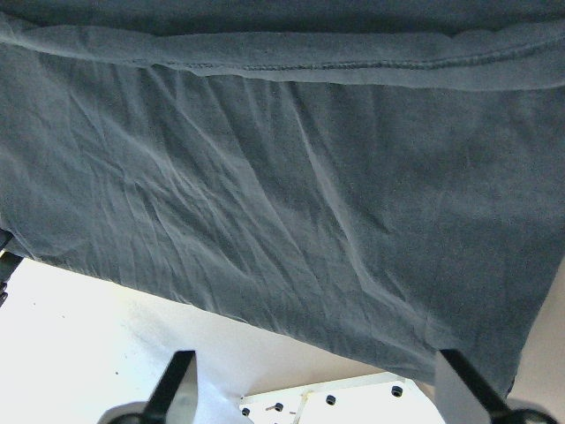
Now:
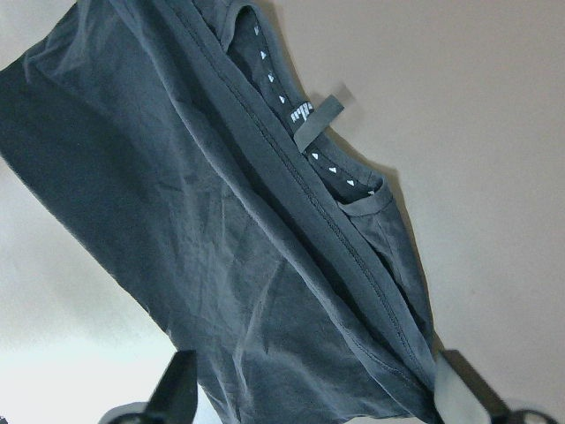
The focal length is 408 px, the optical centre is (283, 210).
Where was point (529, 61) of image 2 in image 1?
out of view
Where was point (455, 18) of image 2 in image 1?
out of view
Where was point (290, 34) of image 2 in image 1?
out of view
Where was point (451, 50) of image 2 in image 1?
out of view
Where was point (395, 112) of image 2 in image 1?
out of view
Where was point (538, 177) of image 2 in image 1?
out of view
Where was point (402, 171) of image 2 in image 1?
out of view
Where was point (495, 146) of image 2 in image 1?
out of view
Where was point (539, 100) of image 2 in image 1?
out of view
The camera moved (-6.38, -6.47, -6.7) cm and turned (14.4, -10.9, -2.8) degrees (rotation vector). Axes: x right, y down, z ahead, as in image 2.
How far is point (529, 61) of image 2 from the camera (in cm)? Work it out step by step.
In image 1: out of view, so can't triangulate
Depth by eye ≈ 24.2 cm
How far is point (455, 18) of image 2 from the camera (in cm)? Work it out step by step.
In image 1: out of view, so can't triangulate
Depth by eye ≈ 25.7 cm
